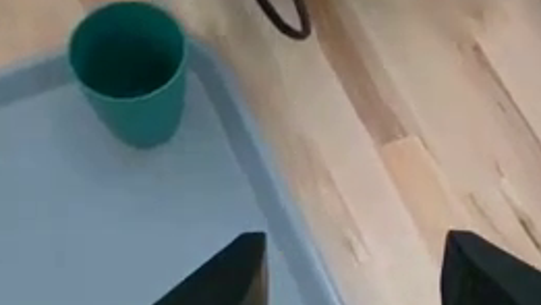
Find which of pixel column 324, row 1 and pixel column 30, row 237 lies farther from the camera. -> pixel column 324, row 1
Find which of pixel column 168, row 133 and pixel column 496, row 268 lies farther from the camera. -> pixel column 168, row 133
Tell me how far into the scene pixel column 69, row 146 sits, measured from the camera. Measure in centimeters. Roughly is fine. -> 53
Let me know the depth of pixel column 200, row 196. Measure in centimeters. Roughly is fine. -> 52
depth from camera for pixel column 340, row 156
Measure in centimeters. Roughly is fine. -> 54
